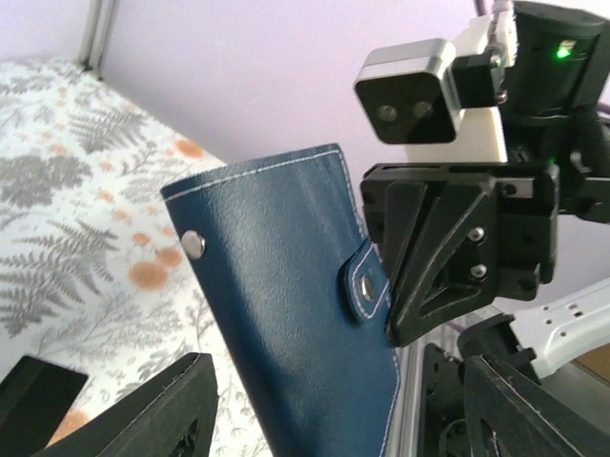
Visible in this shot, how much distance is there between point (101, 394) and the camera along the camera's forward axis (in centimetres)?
36.0

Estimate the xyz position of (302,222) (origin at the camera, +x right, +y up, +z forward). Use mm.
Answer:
(0, 2, 125)

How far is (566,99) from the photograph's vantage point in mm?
235

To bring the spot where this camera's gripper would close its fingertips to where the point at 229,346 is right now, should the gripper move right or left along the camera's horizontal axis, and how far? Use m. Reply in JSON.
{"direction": "left", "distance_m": 0.028}

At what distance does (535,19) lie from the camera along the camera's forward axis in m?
0.213

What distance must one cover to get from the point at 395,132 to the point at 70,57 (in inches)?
29.63

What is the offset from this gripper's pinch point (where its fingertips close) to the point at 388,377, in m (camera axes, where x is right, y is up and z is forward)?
(0.022, -0.021, 0.055)

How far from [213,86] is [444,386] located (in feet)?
1.981

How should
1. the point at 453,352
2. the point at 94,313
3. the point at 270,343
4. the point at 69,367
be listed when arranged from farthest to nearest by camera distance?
the point at 453,352 → the point at 94,313 → the point at 69,367 → the point at 270,343

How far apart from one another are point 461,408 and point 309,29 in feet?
1.913

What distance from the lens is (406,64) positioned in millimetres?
176

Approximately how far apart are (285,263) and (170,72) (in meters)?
0.732

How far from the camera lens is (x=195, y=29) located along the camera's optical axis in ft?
2.298

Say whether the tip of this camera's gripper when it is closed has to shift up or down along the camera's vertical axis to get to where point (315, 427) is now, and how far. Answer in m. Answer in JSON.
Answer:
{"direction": "down", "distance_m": 0.021}

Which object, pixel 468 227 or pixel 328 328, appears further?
pixel 468 227

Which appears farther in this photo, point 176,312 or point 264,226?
point 176,312

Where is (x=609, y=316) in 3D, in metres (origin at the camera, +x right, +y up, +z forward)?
(0.310, -0.090, 0.395)

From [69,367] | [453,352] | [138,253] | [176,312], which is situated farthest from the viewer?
[453,352]

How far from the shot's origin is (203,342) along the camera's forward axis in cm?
44.3

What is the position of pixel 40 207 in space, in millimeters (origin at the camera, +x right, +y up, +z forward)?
(-290, 24, 472)

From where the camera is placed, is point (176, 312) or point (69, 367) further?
point (176, 312)

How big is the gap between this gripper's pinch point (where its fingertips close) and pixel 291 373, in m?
0.021

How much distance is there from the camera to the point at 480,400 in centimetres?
8.2

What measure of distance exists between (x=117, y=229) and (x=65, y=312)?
128 millimetres

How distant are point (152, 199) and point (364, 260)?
476 mm

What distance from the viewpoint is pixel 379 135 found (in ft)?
0.687

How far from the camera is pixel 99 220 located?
0.498 m
